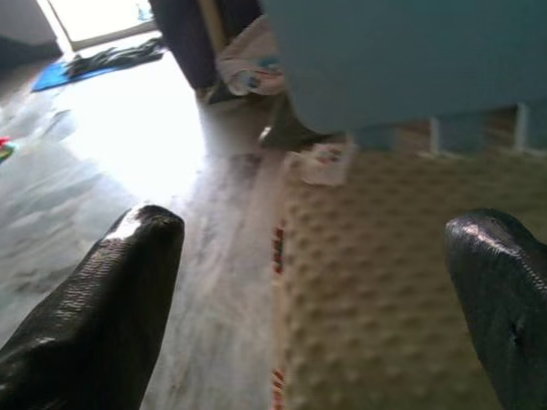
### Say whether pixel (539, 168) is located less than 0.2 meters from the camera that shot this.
No

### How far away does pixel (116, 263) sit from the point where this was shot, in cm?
7.4 centimeters

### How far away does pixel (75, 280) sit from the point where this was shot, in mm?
69 millimeters

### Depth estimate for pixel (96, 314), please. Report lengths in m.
0.064 meters

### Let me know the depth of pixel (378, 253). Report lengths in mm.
342 millimeters

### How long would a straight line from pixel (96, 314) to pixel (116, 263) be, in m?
0.012 meters

